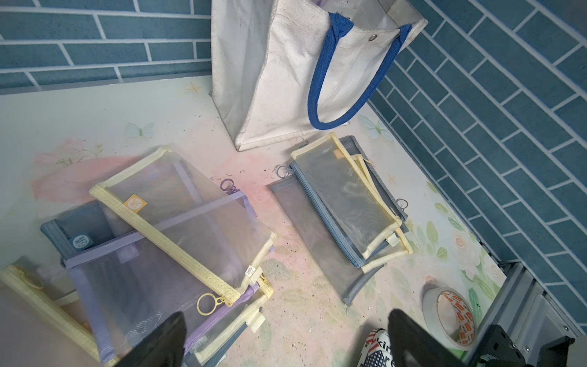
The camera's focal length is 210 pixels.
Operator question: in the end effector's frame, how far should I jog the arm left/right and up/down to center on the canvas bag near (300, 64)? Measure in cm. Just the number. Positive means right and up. 2.0, 11.3
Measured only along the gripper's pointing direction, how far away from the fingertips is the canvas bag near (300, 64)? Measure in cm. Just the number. 28.1
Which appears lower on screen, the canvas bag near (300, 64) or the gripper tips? the gripper tips
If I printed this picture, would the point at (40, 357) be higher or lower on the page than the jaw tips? lower
